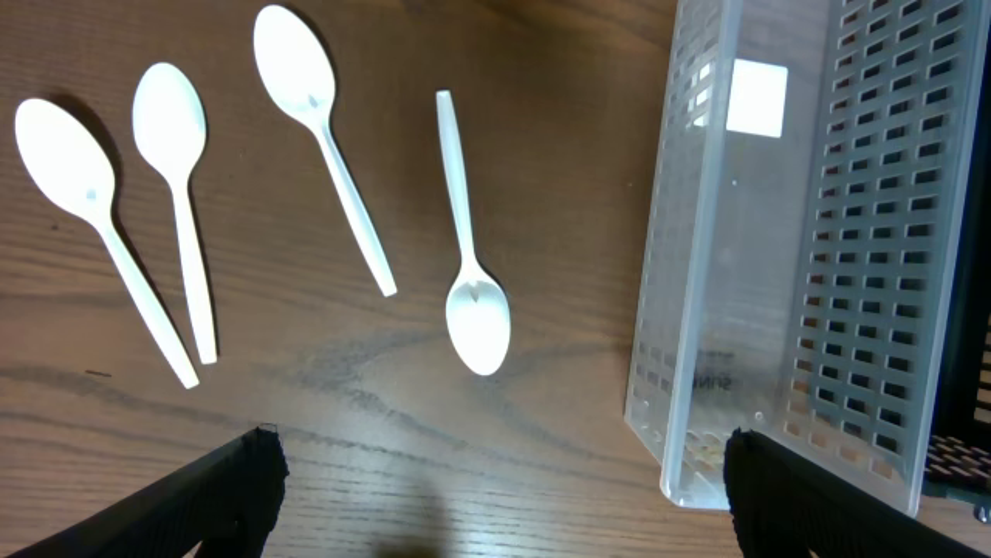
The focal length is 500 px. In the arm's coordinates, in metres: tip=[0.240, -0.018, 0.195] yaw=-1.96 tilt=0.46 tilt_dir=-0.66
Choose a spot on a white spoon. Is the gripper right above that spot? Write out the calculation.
White spoon: at (476, 296)
Spot straight below the gripper: (452, 332)
Offset right in the picture ~ 0.014 m
Offset up in the picture ~ 0.021 m
Picture right, in the arm's axes = (cos(yaw), sin(yaw)) = (cos(-1.96), sin(-1.96)) = (-0.379, -0.925)
Picture up, in the arm's axes = (-sin(yaw), cos(yaw)) = (0.925, -0.379)
Move = offset right * picture right + offset up * picture up = 0.014 * (-0.379, -0.925) + 0.021 * (0.925, -0.379) = (0.014, -0.021) m
Goal = tip + move = (0.240, -0.018) + (0.014, -0.021) = (0.254, -0.039) m
Length of the move = sqrt(0.014**2 + (-0.021)**2) = 0.025 m
Lined up (within 0.02 m)? 0.025 >= 0.02, so no
